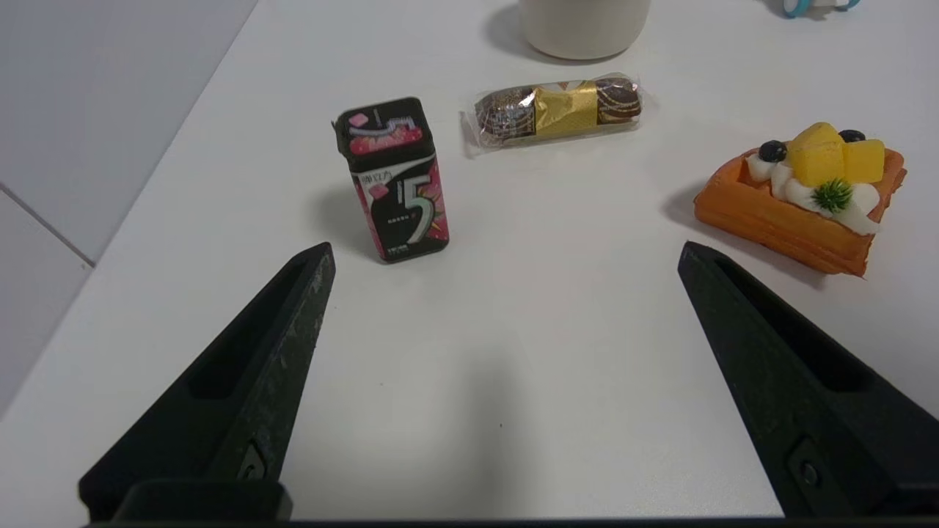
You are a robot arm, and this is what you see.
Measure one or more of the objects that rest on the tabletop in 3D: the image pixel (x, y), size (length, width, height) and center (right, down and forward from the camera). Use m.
- black gum container: [389, 149]; [0.041, 0.040, 0.080]; [-0.038, -0.037, 0.252] m

